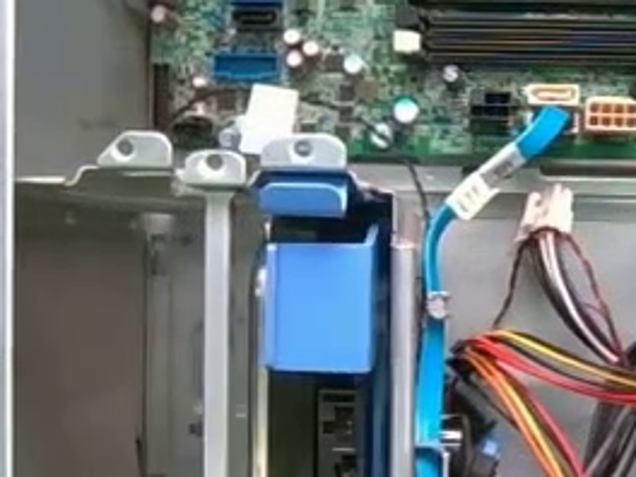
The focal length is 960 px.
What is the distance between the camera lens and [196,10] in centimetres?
34.7

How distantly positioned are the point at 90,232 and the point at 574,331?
0.157 m

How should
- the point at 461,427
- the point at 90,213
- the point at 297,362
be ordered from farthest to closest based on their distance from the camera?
the point at 461,427 → the point at 90,213 → the point at 297,362

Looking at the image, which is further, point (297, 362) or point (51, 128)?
point (51, 128)

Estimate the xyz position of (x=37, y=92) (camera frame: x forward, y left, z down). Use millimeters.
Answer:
(271, 75, -39)

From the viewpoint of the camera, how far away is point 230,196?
0.661 feet

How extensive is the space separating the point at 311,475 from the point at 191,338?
16.6 cm

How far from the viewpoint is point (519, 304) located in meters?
0.343

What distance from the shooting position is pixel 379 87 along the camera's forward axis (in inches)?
13.26

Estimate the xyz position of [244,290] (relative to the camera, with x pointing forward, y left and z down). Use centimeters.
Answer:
(20.9, 1.5, 1.1)

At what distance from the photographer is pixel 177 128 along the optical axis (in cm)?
34.4

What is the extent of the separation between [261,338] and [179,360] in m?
0.166

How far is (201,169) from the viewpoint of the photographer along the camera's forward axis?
0.655ft

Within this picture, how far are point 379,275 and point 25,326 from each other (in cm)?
10.4

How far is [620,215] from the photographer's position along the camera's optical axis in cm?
33.4

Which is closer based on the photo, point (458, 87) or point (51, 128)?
point (51, 128)

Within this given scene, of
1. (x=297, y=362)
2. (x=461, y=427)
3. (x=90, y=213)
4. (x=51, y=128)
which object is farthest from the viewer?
(x=461, y=427)

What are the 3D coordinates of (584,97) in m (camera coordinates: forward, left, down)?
(0.325, -0.092, -0.049)

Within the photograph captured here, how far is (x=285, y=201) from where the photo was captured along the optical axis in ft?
0.632

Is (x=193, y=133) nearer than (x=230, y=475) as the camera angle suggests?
No

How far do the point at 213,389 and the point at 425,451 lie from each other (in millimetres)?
85

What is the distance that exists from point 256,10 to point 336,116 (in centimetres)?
4.5

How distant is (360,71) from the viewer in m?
0.334
